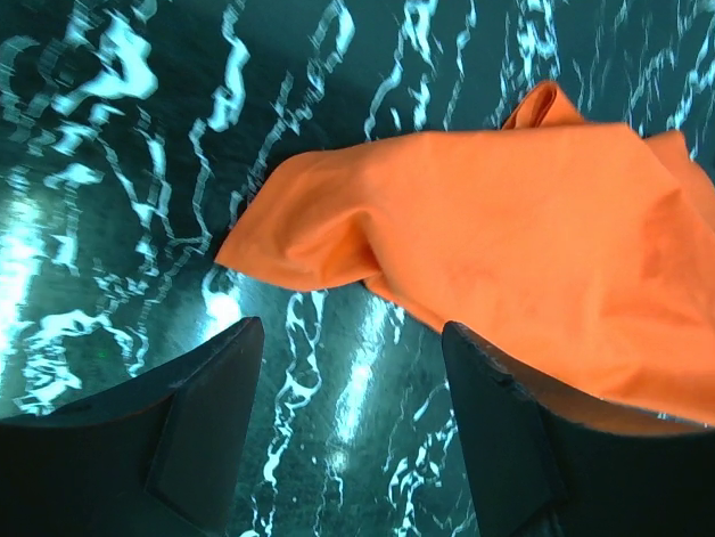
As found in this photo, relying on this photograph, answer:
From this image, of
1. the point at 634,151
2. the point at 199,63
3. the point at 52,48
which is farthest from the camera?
the point at 634,151

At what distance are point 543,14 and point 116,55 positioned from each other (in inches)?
12.28

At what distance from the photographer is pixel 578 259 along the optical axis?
341 millimetres

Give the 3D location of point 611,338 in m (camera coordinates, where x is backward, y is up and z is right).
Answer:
(-0.362, -0.057, 0.209)

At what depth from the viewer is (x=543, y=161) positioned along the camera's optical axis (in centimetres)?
32.2

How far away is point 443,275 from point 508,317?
6.5cm

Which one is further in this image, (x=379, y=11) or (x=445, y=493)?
(x=445, y=493)

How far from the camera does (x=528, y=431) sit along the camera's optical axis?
7.8 cm

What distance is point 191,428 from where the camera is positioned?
8.6cm

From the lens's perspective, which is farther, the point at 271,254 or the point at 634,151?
the point at 634,151

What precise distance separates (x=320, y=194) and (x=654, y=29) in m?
0.382

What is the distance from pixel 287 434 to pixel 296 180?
0.168 meters

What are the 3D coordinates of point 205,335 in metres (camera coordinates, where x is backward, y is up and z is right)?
(-0.265, -0.040, -0.091)

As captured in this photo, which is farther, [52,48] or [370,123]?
[370,123]

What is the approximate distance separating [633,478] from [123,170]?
252 mm

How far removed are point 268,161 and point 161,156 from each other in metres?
0.060

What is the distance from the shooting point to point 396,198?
0.269m

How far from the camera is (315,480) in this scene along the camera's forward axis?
1.024 feet

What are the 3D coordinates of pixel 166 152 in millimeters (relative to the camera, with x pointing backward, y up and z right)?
(-242, 64, -104)

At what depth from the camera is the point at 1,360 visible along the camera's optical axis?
220 mm

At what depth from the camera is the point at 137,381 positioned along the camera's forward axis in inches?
3.51

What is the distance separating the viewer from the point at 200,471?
0.092m

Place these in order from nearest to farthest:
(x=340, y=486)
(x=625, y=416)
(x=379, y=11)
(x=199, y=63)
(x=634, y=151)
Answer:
(x=625, y=416), (x=199, y=63), (x=379, y=11), (x=340, y=486), (x=634, y=151)
